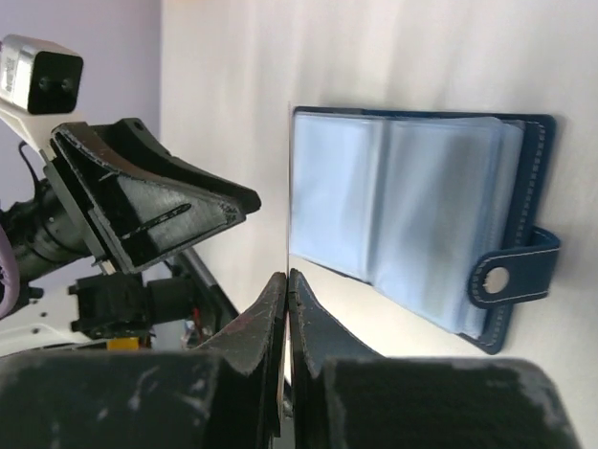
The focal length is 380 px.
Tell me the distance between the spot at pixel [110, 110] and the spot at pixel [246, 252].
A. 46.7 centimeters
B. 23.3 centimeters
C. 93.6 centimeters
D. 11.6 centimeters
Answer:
A. 46.7 centimeters
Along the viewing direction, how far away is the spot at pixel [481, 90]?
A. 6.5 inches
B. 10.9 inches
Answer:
A. 6.5 inches
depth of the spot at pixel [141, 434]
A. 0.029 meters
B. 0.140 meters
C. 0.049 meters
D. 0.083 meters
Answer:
A. 0.029 meters
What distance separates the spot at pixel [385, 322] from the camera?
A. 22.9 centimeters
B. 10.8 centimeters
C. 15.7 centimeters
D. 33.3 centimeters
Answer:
A. 22.9 centimeters
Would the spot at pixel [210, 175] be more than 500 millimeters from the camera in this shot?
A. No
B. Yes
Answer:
A. No
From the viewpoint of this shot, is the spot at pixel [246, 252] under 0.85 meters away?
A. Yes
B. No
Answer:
A. Yes
